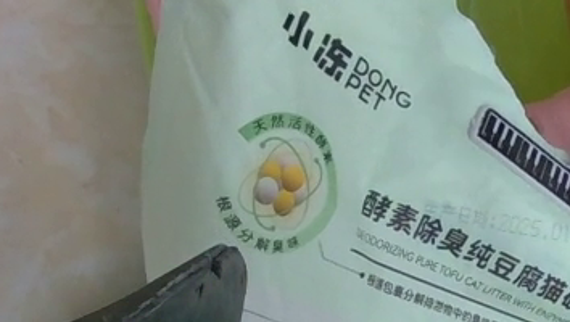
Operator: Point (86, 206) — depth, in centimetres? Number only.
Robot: 39.8
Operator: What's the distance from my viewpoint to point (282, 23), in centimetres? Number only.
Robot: 24.1
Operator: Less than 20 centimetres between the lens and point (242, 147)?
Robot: no
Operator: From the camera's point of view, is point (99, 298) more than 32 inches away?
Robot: no
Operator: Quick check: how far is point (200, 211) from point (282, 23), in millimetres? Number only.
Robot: 69
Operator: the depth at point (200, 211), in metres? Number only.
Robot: 0.242
